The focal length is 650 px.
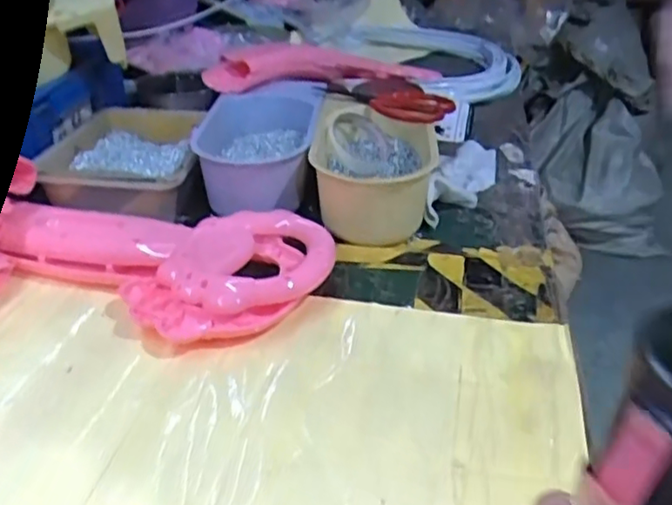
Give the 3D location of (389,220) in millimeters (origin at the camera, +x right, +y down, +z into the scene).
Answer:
(58, -35, 707)

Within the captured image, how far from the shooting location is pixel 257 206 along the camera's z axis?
28.93 inches

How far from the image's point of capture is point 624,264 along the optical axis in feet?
6.358

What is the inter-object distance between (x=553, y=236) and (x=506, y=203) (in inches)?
39.92

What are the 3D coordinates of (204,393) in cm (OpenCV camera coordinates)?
(-10.5, 11.3, 52.1)

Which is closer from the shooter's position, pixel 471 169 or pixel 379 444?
pixel 379 444

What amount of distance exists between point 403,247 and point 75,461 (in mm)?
395

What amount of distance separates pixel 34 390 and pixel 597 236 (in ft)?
5.854

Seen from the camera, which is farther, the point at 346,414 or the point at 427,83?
the point at 427,83

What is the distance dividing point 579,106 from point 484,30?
403 mm

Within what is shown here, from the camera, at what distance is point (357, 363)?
54.8cm

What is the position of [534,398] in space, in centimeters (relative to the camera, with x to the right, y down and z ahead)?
(15.5, 11.4, 50.7)

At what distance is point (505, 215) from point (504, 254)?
0.097 metres

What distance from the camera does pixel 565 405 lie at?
49.2cm

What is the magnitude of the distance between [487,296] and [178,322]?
29.4cm

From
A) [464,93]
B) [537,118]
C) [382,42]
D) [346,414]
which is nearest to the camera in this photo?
[346,414]

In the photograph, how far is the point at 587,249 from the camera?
1929 mm

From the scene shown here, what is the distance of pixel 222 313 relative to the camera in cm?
57.0

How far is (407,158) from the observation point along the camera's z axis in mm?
844

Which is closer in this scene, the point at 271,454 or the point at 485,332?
the point at 271,454

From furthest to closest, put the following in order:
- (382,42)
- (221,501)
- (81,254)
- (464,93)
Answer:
(382,42) > (464,93) > (81,254) > (221,501)

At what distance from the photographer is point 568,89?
214.4 cm

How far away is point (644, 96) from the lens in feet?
6.791
